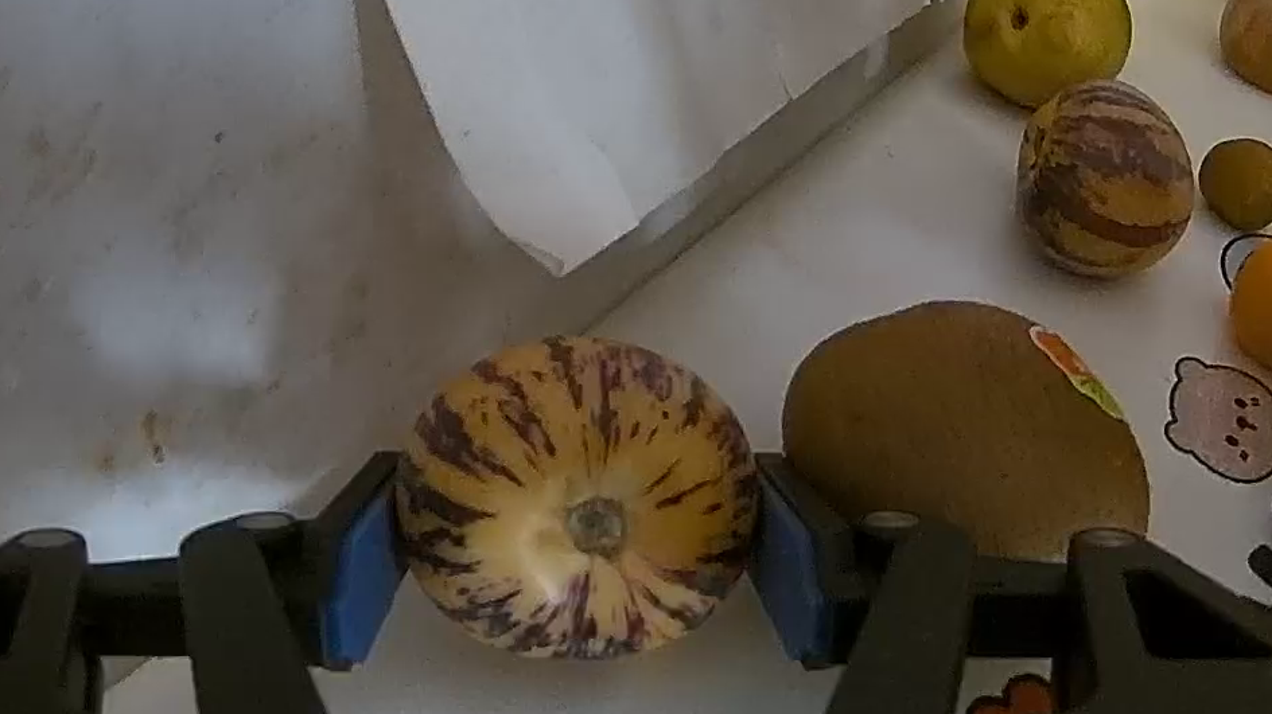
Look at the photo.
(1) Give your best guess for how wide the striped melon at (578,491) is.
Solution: About 4.8 centimeters
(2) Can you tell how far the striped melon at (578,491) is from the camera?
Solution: About 12.6 centimeters
